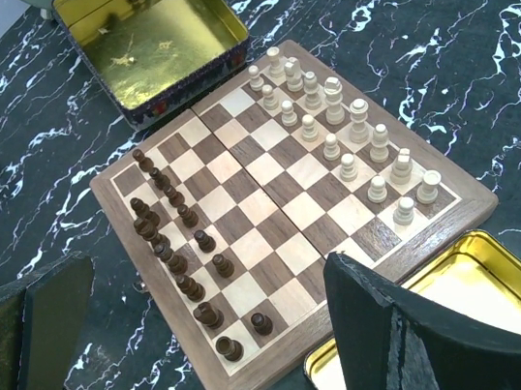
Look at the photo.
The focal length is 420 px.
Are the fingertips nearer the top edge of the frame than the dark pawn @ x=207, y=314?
Yes.
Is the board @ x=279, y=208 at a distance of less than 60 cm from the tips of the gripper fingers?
Yes.
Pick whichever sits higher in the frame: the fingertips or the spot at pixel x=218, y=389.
The fingertips.
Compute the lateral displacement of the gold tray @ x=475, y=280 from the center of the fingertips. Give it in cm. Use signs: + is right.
20.9
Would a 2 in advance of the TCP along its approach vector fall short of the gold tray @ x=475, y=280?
Yes.
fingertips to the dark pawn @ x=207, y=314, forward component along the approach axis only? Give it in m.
0.070
